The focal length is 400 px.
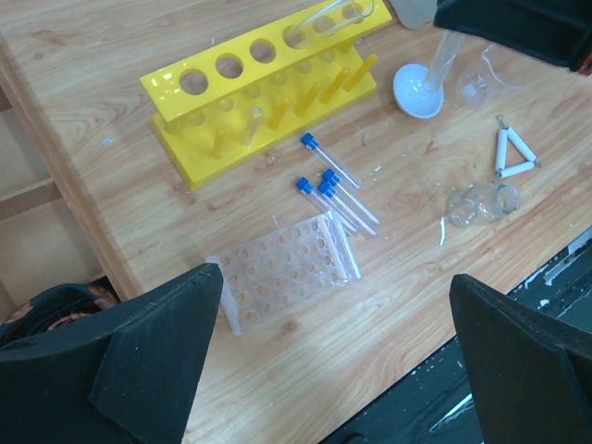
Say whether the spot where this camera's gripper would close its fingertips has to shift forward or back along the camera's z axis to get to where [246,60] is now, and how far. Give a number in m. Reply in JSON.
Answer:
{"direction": "forward", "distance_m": 0.183}

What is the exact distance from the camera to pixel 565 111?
1.716 ft

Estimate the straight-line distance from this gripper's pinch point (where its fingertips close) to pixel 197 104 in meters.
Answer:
0.222

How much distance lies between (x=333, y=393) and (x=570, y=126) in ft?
1.570

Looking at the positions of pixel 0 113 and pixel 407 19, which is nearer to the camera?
pixel 0 113

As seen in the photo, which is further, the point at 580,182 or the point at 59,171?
the point at 580,182

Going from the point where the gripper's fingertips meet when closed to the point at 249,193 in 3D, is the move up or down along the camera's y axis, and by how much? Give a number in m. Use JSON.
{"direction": "up", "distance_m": 0.049}

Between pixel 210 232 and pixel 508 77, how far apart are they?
1.415 ft

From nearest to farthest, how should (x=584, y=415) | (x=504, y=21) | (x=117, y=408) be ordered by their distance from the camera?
(x=584, y=415), (x=117, y=408), (x=504, y=21)

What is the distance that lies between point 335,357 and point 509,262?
25.0 cm

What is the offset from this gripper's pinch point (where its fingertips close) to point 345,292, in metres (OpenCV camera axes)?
(0.039, 0.055, 0.273)

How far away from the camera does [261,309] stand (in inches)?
15.54

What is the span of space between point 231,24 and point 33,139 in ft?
0.725

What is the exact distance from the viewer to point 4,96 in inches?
13.72

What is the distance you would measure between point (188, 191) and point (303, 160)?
122 mm

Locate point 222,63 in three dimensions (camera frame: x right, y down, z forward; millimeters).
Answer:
(-59, -130, 334)

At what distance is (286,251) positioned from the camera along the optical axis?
40.7 cm

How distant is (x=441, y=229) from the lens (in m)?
0.456

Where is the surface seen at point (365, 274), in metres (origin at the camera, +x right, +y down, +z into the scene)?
(0.077, 0.057, 0.431)

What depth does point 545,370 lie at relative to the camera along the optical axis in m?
0.076

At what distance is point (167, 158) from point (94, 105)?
7.9cm

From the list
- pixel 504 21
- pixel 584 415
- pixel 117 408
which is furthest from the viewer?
pixel 504 21

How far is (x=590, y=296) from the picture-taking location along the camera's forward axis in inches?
19.29

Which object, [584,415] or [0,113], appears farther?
[0,113]

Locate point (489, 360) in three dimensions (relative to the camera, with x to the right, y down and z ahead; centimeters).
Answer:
(5.3, 3.8, 10.4)

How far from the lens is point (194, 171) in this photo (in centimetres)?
38.8

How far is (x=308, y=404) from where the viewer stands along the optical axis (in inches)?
15.73
